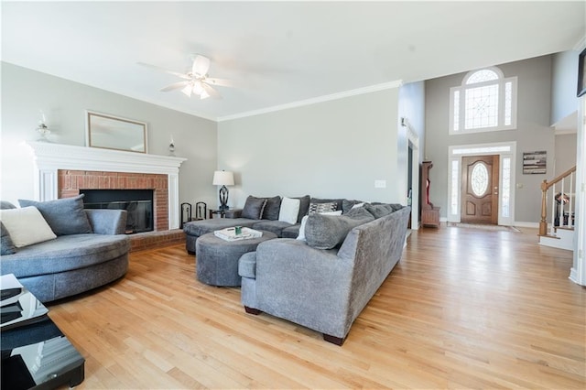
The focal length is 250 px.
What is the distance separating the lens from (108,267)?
8.38 ft

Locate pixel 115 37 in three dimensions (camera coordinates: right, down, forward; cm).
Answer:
(-187, -166, 262)

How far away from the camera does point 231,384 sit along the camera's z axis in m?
1.34

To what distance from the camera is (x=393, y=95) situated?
3.79 m

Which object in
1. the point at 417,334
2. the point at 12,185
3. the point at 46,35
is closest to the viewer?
the point at 417,334

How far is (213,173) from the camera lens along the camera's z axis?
5789 mm

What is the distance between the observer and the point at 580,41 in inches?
105

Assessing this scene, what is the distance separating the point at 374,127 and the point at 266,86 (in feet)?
6.00

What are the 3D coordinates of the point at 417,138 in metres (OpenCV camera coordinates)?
(2.94, -1.34, 5.89)

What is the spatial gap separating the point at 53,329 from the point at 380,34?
3554 mm

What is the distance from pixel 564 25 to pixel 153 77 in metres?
4.80

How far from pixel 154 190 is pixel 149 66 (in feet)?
8.69

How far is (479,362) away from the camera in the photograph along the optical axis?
149cm

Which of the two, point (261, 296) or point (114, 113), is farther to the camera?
point (114, 113)

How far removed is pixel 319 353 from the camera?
5.19ft

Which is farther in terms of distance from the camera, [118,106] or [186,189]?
[186,189]

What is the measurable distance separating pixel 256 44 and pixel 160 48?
110 centimetres

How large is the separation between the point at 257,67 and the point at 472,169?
6.95 meters

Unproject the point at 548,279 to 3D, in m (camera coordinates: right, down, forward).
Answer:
(2.87, 0.95, 2.80)

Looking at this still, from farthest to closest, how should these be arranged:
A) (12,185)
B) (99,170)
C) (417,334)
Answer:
(99,170) > (12,185) > (417,334)

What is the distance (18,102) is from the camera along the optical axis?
3.20 meters

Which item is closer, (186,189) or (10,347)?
(10,347)

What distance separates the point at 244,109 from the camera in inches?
202
